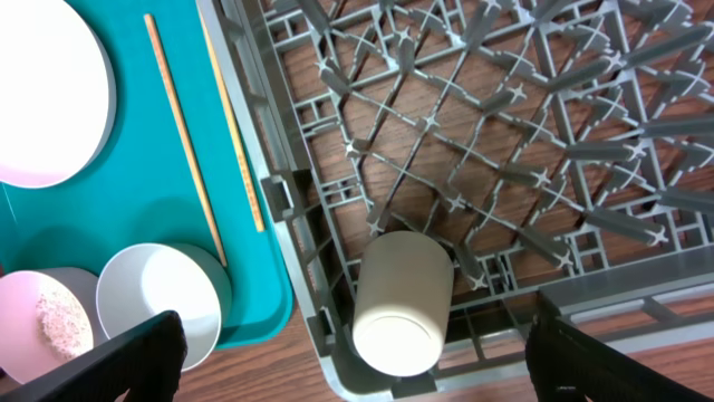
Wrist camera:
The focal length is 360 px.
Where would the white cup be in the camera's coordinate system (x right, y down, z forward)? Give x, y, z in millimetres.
[30, 61, 217]
